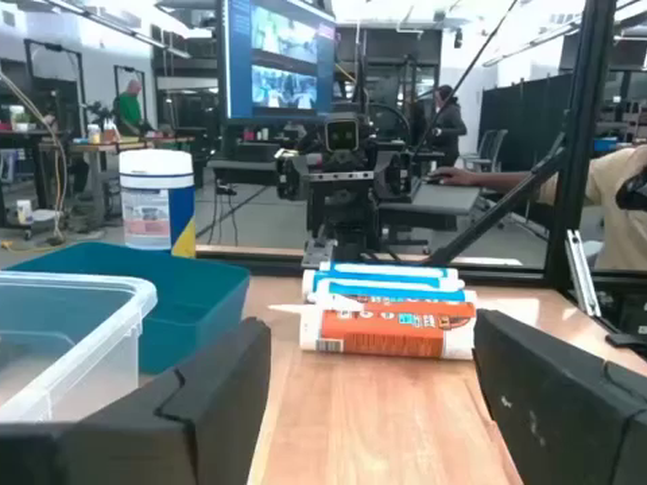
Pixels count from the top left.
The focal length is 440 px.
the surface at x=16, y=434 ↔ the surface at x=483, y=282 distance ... 77.9 centimeters.
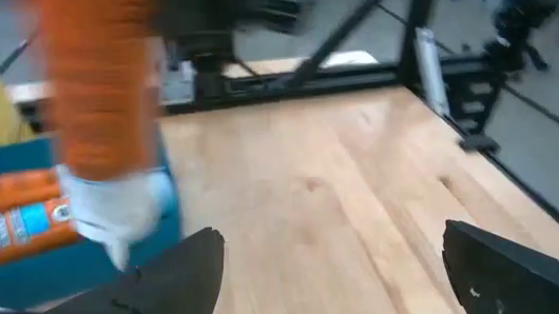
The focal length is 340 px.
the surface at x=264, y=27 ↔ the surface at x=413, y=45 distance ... 47.7 centimeters.
